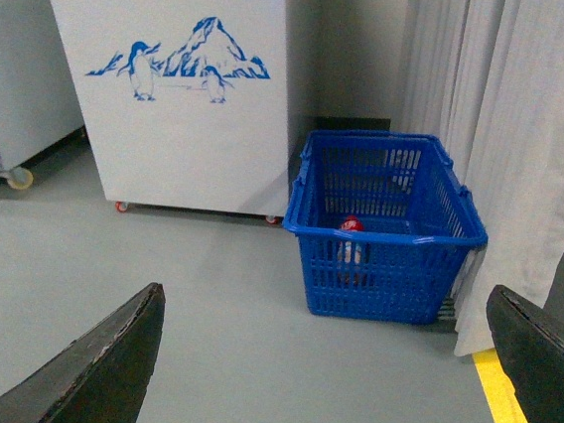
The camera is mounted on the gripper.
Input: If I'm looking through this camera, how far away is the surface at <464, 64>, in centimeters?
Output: 71.1 cm
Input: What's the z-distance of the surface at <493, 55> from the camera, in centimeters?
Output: 60.6 cm
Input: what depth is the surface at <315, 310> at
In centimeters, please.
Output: 78.8 cm
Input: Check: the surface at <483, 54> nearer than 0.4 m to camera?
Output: nope
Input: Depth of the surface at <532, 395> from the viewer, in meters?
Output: 0.083 m
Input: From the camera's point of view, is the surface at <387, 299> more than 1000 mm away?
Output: nope
